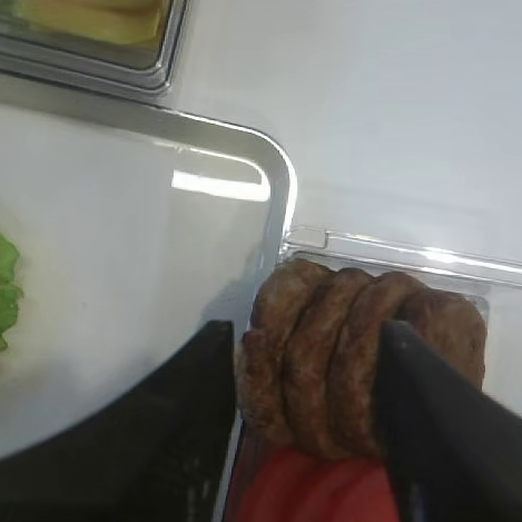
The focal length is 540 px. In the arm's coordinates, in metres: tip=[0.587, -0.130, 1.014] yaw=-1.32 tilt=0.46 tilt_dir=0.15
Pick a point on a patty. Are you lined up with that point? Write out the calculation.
Patty: pixel (313, 340)
Spot straight below the gripper: (293, 330)
Gap right in the image ~ 0.008 m
Gap up in the image ~ -0.004 m
Image right, in the arm's axes = (cos(yaw), sin(yaw)) = (cos(-1.32), sin(-1.32)) = (0.248, -0.969)
Image up, in the arm's axes = (-sin(yaw), cos(yaw)) = (0.969, 0.248)
Move = gap right * image right + gap up * image up = 0.008 * (0.248, -0.969) + (-0.004) * (0.969, 0.248) = (-0.002, -0.009) m
Target = tip + move = (0.587, -0.130) + (-0.002, -0.009) = (0.585, -0.139) m
Length of the move = sqrt((-0.002)**2 + (-0.009)**2) = 0.009 m
Lined up (within 0.02 m)? 0.009 < 0.02, so yes
